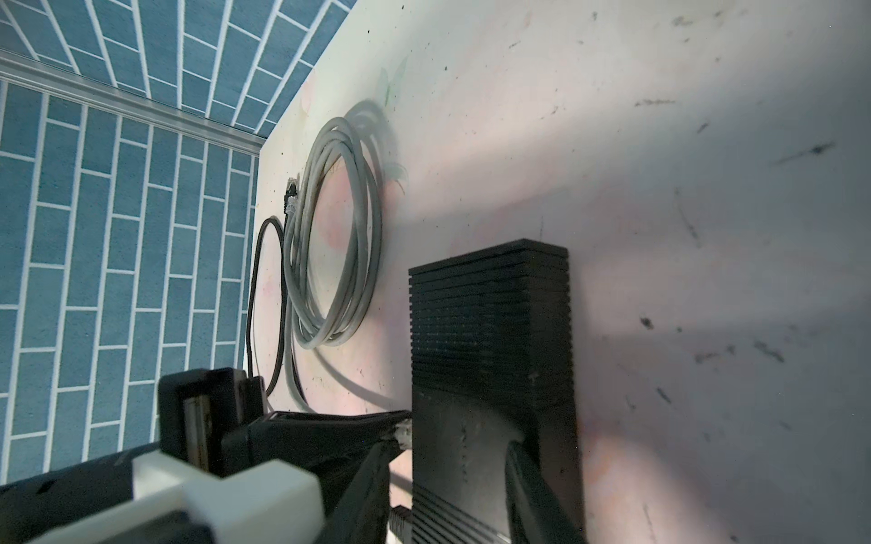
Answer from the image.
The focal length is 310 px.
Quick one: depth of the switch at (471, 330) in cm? 11.4 centimeters
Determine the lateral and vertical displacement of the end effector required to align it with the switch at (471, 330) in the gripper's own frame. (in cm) 1.2 centimeters right / 2.2 centimeters up
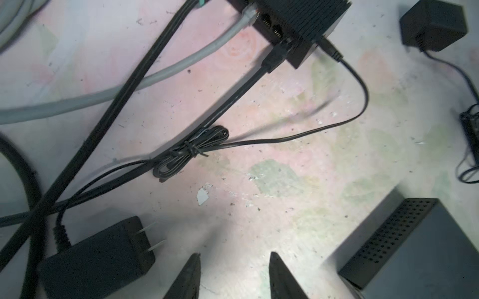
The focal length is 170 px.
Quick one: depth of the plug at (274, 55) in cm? 15.1 centimeters
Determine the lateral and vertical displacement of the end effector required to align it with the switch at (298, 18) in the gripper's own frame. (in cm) 5.9 centimeters right / 12.7 centimeters up
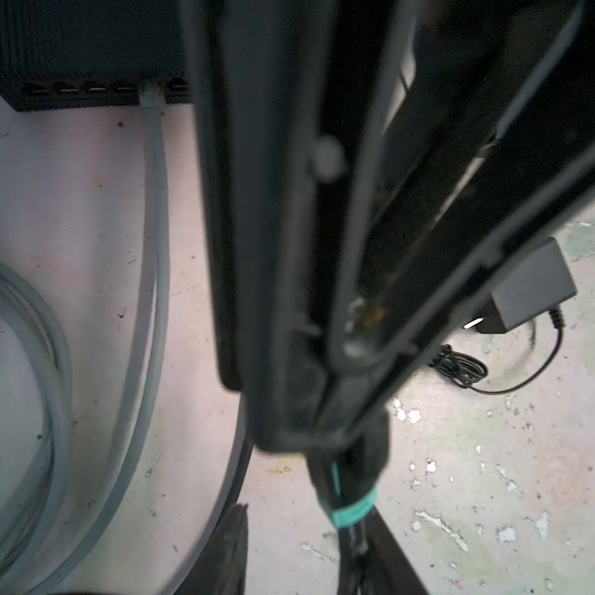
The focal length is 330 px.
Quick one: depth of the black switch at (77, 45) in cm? 16.7 centimeters
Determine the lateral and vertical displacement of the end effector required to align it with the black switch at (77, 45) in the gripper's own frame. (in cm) 10.8 centimeters left / 12.9 centimeters up
